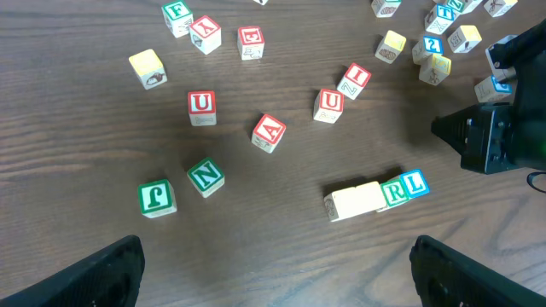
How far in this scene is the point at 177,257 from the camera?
0.928 feet

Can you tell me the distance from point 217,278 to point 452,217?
297 millimetres

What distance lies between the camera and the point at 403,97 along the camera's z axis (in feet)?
1.340

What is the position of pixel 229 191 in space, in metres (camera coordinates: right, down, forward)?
(-0.051, 0.042, 0.316)

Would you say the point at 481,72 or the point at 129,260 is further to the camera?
the point at 481,72

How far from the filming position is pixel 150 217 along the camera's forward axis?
0.287m

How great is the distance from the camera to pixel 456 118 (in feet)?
1.013

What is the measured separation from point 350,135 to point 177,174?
8.80 inches

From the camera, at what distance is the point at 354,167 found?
35.3cm

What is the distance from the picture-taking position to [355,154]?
36.0 centimetres

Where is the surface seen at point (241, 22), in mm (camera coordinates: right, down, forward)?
(-49, -194, 407)

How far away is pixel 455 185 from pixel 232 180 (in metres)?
0.297

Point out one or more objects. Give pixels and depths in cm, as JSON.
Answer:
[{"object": "yellow blocks", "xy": [354, 202], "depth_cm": 30.4}]

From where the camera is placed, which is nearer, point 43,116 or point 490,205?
point 43,116

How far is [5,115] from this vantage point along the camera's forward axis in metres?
0.305

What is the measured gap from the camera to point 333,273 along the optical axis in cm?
30.3

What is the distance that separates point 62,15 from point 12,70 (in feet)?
0.316

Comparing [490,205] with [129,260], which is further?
[490,205]
